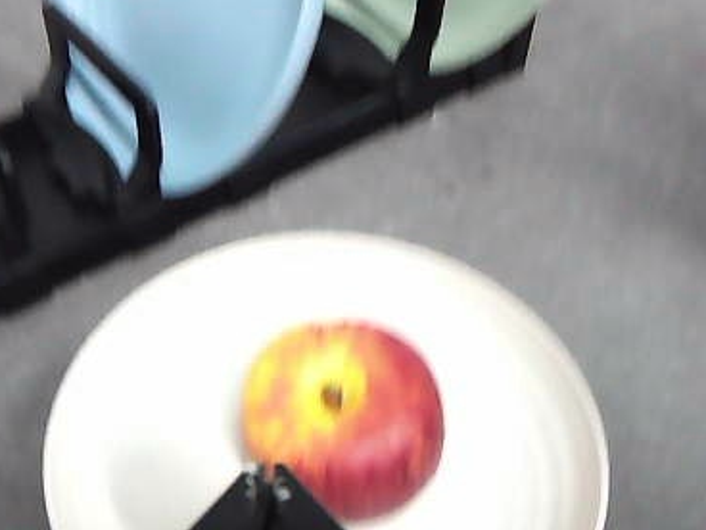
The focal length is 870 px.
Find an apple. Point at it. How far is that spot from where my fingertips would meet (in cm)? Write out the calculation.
Where the fingertips would meet: pixel (265, 494), depth ≈ 13.3 cm
Apple: pixel (342, 408), depth ≈ 31.9 cm
Ahead = object depth - fingertip depth = 31.9 - 13.3 = 18.6 cm
Right of the fingertips ≈ 2.8 cm
Down from the fingertips ≈ 0.6 cm
Distance = √(ahead² + right² + down²) = √(18.6² + 2.8² + 0.6²) = 18.8 cm
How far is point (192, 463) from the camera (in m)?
0.343
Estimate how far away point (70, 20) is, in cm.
41.8
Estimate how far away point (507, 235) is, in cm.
41.6
